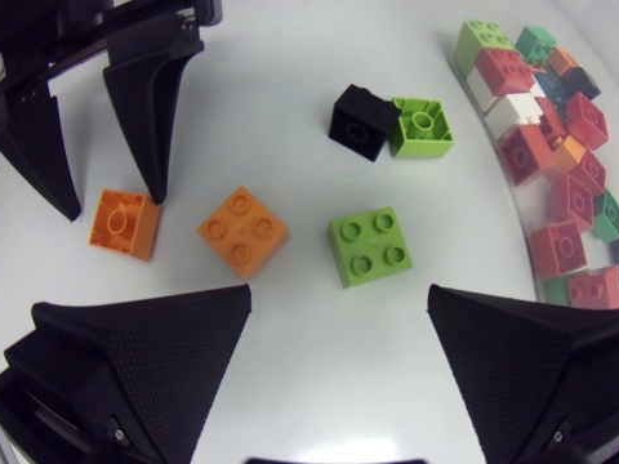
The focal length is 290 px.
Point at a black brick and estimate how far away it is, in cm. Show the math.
Location: (360, 123)
Edge pixels: (334, 106), (388, 136)
Span in the image = √((388 - 334)² + (136 - 106)²) = 62 px
Actual span ≈ 3.1 cm
Depth = focal length × actual span / span in the image = 290 × 3.1 / 62 = 14.5 cm
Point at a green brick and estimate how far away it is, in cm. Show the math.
Location: (370, 245)
Edge pixels: (334, 256), (401, 235)
Span in the image = √((401 - 334)² + (256 - 235)²) = 70 px
Actual span ≈ 3.2 cm
Depth = focal length × actual span / span in the image = 290 × 3.2 / 70 = 13.3 cm
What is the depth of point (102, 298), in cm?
11.9
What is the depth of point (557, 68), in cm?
10.6
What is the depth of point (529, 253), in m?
0.166
